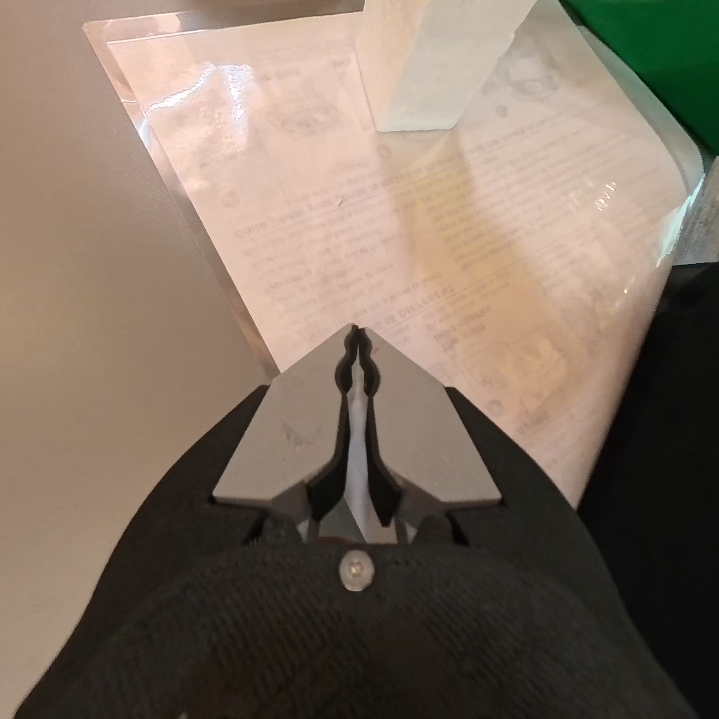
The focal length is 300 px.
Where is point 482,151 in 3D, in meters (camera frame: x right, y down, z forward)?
(0.074, -0.124, 0.180)

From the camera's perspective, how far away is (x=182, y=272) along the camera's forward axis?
0.440 ft

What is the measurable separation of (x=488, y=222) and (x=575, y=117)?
111 millimetres

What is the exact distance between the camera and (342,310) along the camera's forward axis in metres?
0.151

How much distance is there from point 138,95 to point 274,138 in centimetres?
5.9

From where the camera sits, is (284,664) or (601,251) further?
(601,251)

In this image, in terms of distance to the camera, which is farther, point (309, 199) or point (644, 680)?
point (309, 199)

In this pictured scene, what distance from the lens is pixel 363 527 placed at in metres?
0.140

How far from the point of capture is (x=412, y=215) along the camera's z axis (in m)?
0.164

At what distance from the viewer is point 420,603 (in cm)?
4.6

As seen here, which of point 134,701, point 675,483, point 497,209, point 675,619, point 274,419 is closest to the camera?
point 134,701

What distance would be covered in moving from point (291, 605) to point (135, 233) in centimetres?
15.2

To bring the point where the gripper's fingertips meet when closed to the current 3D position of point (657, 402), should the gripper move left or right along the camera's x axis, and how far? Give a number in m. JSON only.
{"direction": "right", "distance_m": 0.155}

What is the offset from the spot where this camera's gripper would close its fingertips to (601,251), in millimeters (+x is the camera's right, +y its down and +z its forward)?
(153, -53, 38)

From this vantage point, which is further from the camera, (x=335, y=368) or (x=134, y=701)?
(x=335, y=368)

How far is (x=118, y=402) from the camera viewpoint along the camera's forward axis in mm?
124

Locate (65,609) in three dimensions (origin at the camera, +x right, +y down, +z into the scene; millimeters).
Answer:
(-111, 94, 113)

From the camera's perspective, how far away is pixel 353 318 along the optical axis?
0.498 feet

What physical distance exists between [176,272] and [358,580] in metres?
0.138

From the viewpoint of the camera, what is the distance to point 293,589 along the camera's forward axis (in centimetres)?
4.8

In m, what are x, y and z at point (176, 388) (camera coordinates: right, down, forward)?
(-0.079, 0.012, 0.130)

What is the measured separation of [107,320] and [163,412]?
0.044 m

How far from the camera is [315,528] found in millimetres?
134

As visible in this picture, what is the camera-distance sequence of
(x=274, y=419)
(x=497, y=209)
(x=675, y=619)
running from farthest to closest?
1. (x=497, y=209)
2. (x=675, y=619)
3. (x=274, y=419)

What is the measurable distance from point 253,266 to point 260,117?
2.98 inches

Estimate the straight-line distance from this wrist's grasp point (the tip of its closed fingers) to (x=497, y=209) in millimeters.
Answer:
112

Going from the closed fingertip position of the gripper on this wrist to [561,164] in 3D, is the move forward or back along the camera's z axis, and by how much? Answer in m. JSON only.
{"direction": "forward", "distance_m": 0.041}
